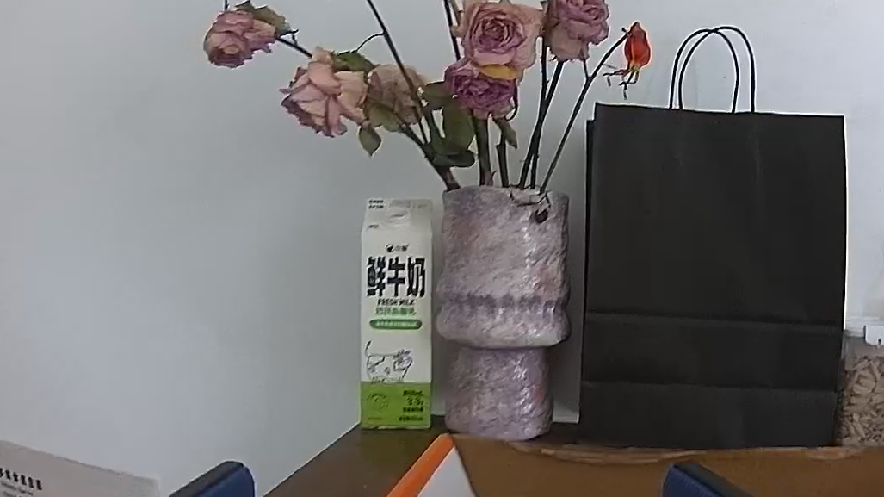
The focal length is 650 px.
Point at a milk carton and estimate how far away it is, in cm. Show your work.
Position in the image: (397, 327)
Endpoints: (361, 314), (432, 314)
Span in pixels = 432 - 361 = 71 px
Physical span ≈ 7.1 cm
Distance = focal length · physical span / span in pixels = 650 · 7.1 / 71 = 65.0 cm
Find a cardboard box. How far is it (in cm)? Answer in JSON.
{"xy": [638, 478], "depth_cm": 36.4}
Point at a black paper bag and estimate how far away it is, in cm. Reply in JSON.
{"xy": [715, 284], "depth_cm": 56.6}
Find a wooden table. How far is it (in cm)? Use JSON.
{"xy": [336, 482], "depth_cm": 48.9}
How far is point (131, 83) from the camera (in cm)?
78.6
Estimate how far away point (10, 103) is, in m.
0.838
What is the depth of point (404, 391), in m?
0.645
